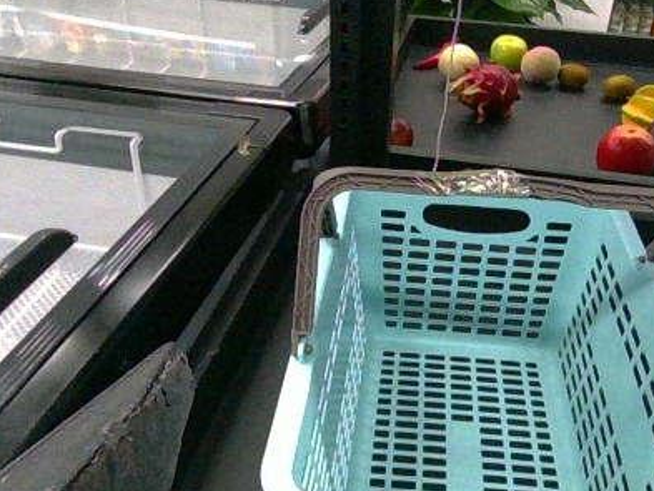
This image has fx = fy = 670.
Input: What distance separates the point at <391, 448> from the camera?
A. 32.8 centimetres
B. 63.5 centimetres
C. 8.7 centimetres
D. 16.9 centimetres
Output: B. 63.5 centimetres
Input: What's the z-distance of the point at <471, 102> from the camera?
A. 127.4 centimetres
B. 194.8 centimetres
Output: A. 127.4 centimetres
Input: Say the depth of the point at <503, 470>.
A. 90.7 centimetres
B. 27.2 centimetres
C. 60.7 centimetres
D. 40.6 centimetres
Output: C. 60.7 centimetres
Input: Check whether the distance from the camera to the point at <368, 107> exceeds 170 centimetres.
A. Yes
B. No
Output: B. No
